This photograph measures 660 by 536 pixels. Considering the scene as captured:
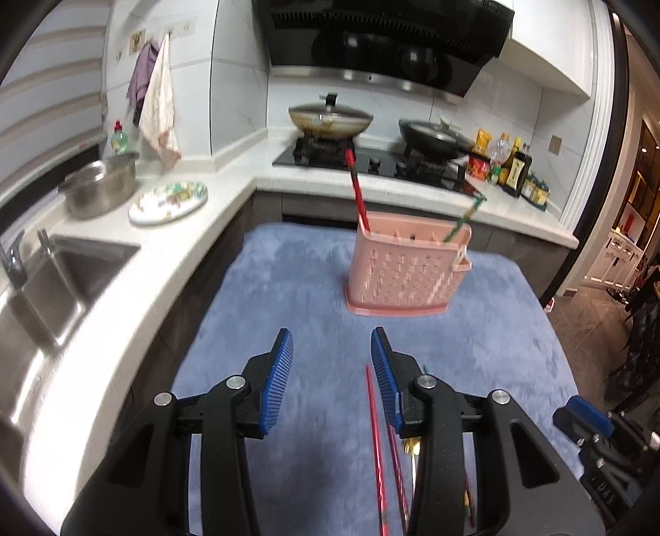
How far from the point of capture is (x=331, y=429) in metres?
0.257

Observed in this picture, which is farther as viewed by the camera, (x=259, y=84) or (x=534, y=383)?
(x=259, y=84)

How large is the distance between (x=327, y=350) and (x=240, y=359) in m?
0.122

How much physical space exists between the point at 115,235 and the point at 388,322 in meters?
0.569

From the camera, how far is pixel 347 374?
317 millimetres

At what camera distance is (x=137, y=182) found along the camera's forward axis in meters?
0.612

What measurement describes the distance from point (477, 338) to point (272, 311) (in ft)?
1.151

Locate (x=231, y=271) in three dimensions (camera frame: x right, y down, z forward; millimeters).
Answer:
(-182, 8, 443)

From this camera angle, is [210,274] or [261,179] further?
[261,179]

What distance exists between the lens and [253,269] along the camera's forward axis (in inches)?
17.71

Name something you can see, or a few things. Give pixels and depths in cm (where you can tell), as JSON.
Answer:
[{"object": "green chopstick", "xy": [464, 217]}, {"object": "white counter", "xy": [165, 256], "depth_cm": 36.2}, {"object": "pink utensil basket", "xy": [406, 268], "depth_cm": 34.2}, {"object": "red chopstick", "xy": [357, 192], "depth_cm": 32.9}, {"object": "steel bowl", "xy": [99, 188]}, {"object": "patterned plate", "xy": [169, 202], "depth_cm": 49.5}]

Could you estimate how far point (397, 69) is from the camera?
2.641 feet

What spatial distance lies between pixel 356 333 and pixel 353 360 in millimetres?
48

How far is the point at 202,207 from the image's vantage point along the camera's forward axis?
50.1cm

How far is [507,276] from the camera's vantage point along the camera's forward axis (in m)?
0.522

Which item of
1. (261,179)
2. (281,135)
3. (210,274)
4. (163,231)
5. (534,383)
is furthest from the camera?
(281,135)

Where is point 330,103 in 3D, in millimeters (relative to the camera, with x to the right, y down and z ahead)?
(-1, -585, 772)

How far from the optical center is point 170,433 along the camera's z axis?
5.1cm
